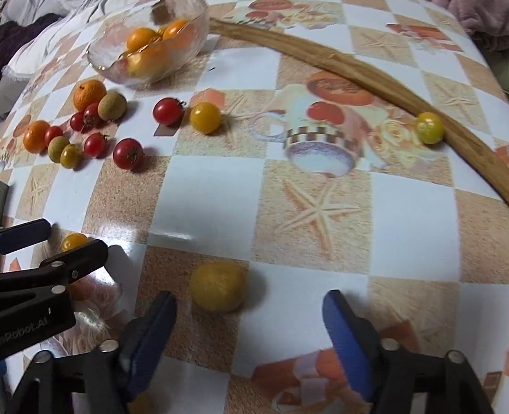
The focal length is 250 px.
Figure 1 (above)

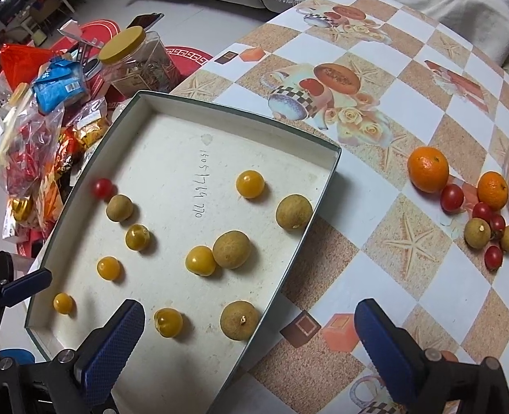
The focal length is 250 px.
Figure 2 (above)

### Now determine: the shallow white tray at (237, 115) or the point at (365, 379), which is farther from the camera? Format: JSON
{"result": "shallow white tray at (237, 115)"}

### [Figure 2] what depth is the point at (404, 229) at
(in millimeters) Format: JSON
{"result_mm": 176}

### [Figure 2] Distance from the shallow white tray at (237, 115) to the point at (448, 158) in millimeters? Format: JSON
{"result_mm": 203}

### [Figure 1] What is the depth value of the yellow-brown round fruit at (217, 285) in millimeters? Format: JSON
{"result_mm": 112}

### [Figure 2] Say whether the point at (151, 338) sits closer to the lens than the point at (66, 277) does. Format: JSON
{"result": true}

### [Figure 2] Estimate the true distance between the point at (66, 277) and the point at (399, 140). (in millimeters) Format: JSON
{"result_mm": 360}

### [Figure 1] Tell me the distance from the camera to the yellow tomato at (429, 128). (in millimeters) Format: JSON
{"result_mm": 132}

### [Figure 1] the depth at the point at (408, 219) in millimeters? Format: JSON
{"result_mm": 129}

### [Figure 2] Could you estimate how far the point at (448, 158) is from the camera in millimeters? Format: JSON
{"result_mm": 188}

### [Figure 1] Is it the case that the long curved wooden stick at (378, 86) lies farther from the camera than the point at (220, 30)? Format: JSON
{"result": false}

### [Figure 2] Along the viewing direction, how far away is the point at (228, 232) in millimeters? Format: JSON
{"result_mm": 176}

